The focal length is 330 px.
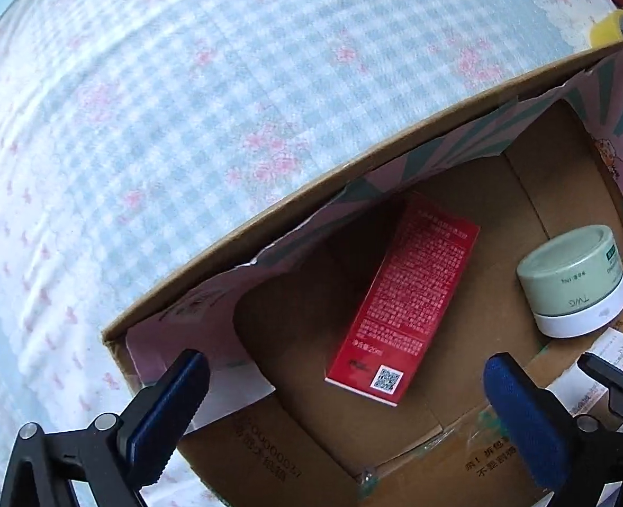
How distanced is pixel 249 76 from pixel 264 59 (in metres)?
0.016

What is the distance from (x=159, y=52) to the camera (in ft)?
0.635

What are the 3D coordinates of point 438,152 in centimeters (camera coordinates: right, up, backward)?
(5.2, 4.2, -12.4)

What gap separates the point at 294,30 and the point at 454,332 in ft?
0.753

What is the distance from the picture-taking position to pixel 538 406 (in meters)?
0.064

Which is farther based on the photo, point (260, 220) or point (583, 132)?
point (583, 132)

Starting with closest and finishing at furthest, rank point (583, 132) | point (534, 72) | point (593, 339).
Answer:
point (534, 72)
point (593, 339)
point (583, 132)

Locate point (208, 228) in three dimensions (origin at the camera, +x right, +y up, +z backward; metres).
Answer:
(-0.065, 0.016, -0.198)

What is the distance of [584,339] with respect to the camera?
0.146 metres

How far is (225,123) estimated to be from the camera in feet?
0.635

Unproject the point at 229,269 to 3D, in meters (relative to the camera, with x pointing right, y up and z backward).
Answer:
(-0.028, -0.005, -0.109)

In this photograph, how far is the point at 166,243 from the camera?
0.652 feet

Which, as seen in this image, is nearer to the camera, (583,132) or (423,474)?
(423,474)

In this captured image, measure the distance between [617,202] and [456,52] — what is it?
17.6cm

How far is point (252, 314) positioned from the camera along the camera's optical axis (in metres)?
0.188

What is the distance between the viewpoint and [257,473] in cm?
12.3

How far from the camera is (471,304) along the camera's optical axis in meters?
0.186

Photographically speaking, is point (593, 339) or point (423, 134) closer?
point (423, 134)

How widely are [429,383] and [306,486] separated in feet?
0.331

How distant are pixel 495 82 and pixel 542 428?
225 mm

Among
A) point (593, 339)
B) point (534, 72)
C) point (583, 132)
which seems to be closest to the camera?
point (534, 72)

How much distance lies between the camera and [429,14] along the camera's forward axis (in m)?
0.183

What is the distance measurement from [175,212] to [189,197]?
0.014 meters
